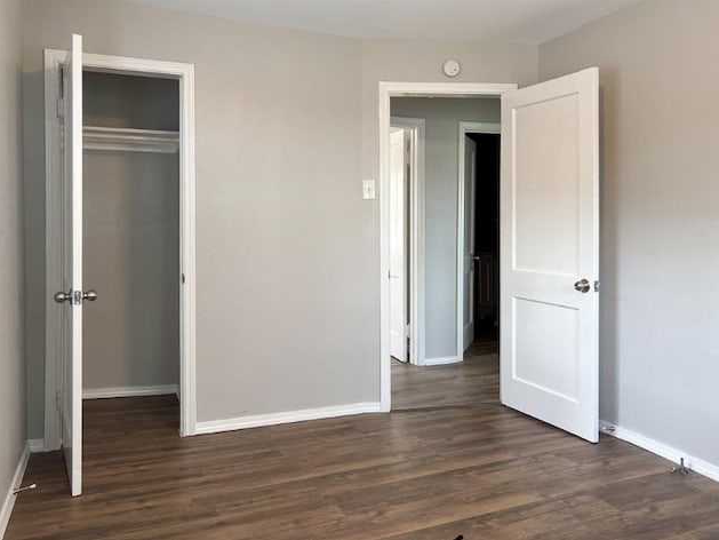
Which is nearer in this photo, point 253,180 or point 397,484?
point 397,484

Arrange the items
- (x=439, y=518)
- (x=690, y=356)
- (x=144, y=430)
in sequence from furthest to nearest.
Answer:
(x=144, y=430), (x=690, y=356), (x=439, y=518)

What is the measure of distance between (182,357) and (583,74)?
8.96 feet

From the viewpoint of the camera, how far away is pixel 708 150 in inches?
114

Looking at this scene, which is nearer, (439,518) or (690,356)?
(439,518)

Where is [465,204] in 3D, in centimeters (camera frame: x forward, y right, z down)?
(578, 100, -62)

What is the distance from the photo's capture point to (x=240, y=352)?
3638 millimetres

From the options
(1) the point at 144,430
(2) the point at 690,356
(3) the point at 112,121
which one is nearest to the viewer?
(2) the point at 690,356

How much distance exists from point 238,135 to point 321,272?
96cm

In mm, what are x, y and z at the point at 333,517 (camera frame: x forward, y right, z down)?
(2491, -107, 1007)

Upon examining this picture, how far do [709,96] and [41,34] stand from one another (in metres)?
3.31

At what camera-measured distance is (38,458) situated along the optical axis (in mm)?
3105

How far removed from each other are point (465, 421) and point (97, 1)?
10.3 ft

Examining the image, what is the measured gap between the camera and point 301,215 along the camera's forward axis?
374cm

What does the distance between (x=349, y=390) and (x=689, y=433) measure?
1918 mm

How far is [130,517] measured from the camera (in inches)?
98.1

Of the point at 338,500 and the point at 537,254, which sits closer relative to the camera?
the point at 338,500

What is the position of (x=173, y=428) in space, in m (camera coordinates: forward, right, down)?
(3.64, -1.11, 0.94)

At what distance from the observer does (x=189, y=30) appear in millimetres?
3430

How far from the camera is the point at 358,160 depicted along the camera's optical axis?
151 inches

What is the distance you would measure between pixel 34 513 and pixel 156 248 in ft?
7.43

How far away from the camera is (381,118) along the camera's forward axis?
3863 mm

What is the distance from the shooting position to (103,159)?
4.29 m
